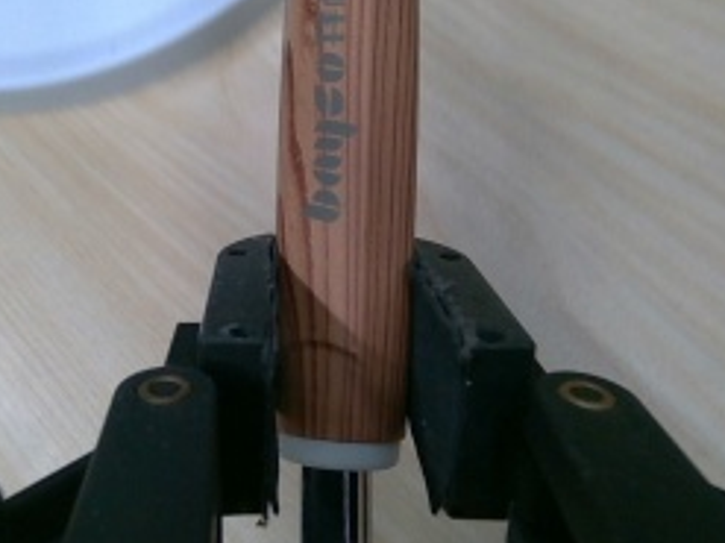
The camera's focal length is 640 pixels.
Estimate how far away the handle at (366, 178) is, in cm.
9.3
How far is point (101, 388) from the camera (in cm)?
15.8
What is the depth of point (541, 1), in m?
0.176
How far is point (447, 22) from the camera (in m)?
0.178
